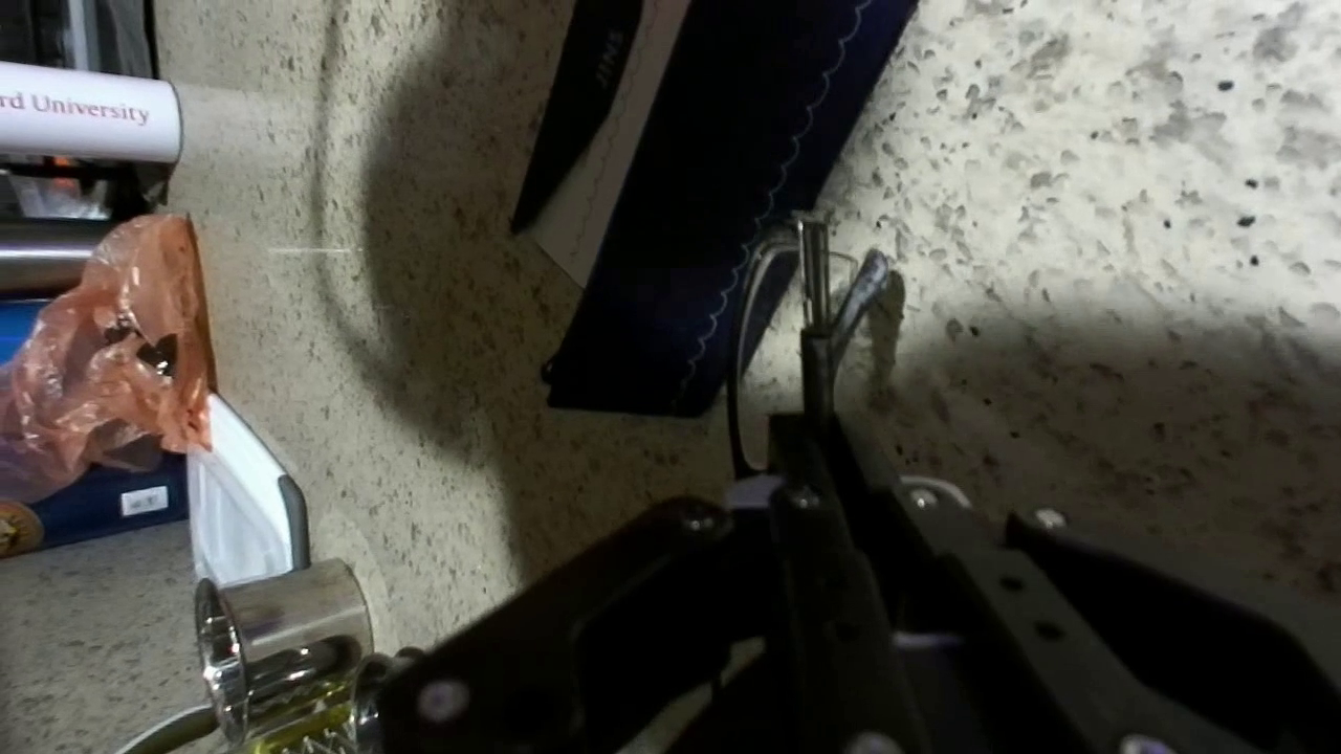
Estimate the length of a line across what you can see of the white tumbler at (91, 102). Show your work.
Actual size ≈ 7.3 cm
Edge pixels: (88, 159), (93, 72)
Size in pixels = √((93 - 88)² + (159 - 72)²) = 87 px
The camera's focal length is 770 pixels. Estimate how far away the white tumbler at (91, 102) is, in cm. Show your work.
Distance = focal length × actual size / size in pixels = 770 × 7.3 / 87 = 64.6 cm
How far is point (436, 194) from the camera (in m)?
0.39
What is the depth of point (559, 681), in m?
0.09
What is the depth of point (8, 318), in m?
0.71
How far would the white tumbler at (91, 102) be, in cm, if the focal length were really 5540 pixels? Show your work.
Distance = focal length × actual size / size in pixels = 5540 × 7.3 / 87 = 464.9 cm
